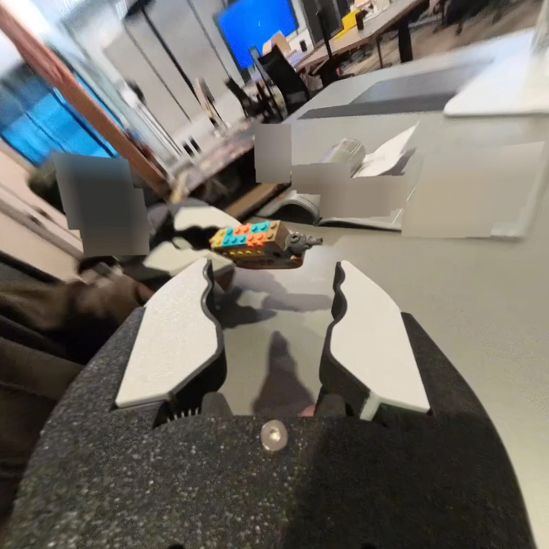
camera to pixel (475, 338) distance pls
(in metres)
0.147 metres.
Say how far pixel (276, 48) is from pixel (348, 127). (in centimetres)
195.6 centimetres.
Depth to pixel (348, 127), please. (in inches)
18.0 inches.
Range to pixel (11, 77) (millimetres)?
3201 millimetres.
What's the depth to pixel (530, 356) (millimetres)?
129 millimetres.
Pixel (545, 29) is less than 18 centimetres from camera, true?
No.
